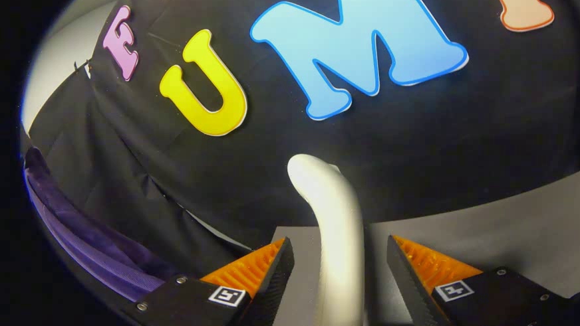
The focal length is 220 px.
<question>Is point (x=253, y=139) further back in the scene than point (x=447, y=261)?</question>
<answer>yes</answer>
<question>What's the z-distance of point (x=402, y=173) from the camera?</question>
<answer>19.1 in</answer>
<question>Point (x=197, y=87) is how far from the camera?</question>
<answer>21.2 in</answer>
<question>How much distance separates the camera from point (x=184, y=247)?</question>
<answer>34.6 in</answer>
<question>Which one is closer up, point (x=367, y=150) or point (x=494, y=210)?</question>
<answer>point (x=494, y=210)</answer>
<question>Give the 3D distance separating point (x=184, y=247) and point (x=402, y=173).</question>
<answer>38.7 in</answer>
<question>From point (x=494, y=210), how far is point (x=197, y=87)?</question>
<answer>26.4 in</answer>
